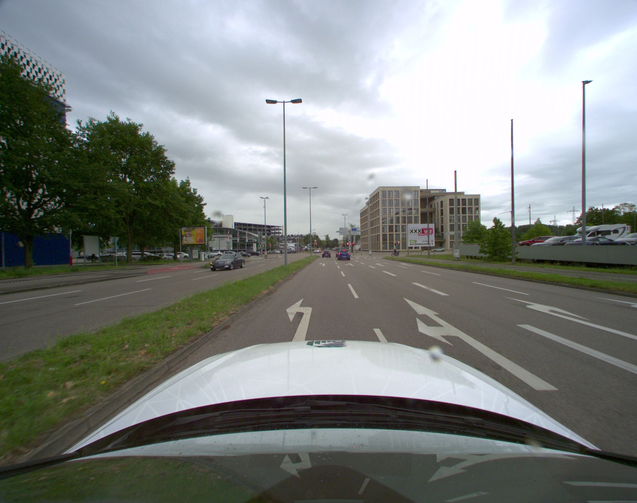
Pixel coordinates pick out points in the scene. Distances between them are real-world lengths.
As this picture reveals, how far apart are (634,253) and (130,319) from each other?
26.7 meters

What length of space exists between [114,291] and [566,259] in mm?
30897

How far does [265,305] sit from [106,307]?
4347mm

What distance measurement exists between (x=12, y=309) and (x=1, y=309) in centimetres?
46

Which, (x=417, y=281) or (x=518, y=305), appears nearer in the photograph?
(x=518, y=305)

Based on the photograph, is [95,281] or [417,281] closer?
[417,281]

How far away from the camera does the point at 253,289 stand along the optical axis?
7.60m

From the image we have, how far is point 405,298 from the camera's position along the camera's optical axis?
7.27 m

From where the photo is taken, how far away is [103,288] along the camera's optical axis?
11.3m

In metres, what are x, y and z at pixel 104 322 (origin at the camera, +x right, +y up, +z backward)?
(-4.59, -1.51, -5.01)

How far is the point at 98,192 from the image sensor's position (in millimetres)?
22332

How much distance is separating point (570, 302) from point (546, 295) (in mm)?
1022

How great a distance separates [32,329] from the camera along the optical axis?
4.69 metres

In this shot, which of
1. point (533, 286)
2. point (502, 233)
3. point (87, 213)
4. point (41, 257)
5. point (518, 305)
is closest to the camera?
point (518, 305)

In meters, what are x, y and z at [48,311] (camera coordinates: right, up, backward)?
(-7.32, -1.63, -6.35)

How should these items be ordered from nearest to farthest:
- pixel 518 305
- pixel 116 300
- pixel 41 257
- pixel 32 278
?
1. pixel 518 305
2. pixel 116 300
3. pixel 32 278
4. pixel 41 257

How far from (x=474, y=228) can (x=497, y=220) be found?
33191 millimetres

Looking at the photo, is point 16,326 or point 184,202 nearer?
point 16,326

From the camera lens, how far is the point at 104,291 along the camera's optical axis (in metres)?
10.1

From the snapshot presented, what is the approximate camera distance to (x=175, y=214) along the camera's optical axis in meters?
35.4

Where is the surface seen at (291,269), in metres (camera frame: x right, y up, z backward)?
(-2.01, -1.20, -15.01)

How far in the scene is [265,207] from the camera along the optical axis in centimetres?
5714

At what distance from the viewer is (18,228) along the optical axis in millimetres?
21297
